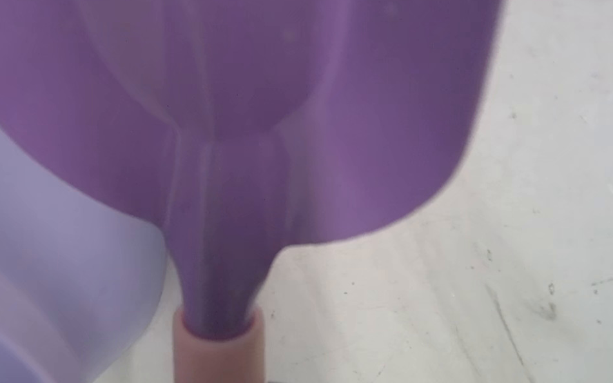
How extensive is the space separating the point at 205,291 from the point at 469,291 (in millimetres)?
128

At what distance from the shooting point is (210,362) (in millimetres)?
80

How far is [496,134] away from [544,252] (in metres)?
0.041

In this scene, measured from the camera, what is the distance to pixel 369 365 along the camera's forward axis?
0.651ft

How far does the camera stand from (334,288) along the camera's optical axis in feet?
0.644

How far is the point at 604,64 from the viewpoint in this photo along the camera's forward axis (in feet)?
0.537

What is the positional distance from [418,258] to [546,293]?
0.041 m

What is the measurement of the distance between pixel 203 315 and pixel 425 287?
0.122 m

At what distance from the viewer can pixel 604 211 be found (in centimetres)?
17.1

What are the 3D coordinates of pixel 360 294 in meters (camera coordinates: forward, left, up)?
(0.194, -0.020, -0.040)

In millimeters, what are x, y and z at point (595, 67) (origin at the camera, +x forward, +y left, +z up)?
(164, -89, 38)

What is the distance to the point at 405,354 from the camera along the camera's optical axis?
0.637ft

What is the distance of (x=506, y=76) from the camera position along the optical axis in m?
0.169

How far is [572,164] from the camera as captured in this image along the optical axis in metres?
0.170

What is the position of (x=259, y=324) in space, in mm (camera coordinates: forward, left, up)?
(90, 10, -25)

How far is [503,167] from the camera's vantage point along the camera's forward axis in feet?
0.574
